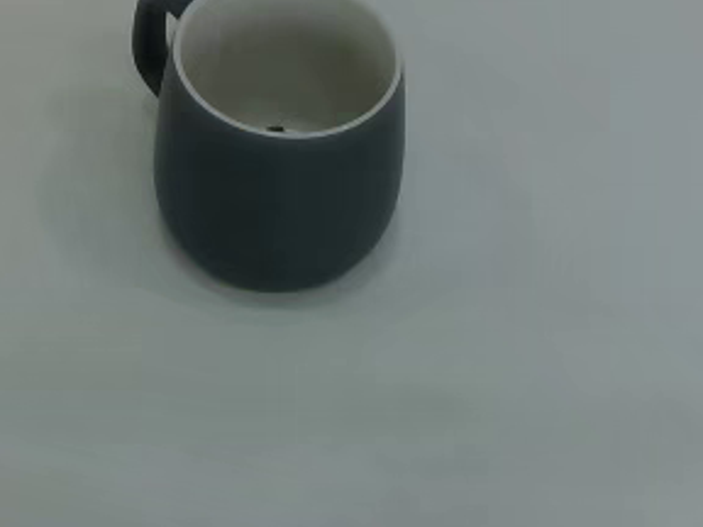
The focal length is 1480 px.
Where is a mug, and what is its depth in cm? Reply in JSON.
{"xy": [279, 86], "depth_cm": 56.0}
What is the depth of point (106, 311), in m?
0.546
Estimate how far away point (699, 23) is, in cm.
63.8
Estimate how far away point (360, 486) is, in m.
0.520
